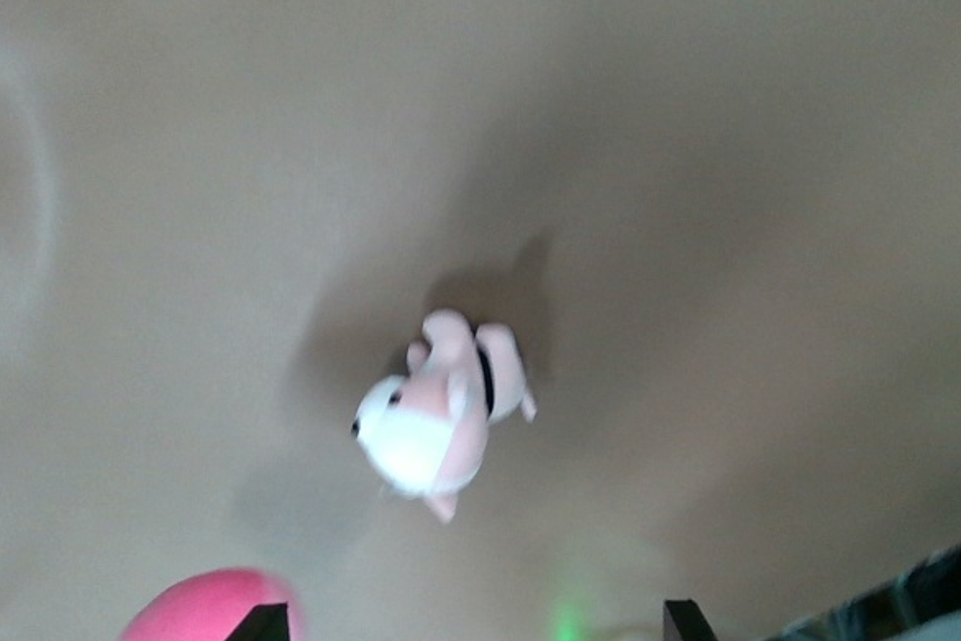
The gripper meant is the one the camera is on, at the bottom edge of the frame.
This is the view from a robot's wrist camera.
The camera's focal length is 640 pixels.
am i left of the pink toy at pixel (x=422, y=425)
Answer in JSON. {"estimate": false}
I want to know how far the pink toy at pixel (x=422, y=425) is from the camera. Answer in centimetres. Answer in JSON. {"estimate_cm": 52.5}
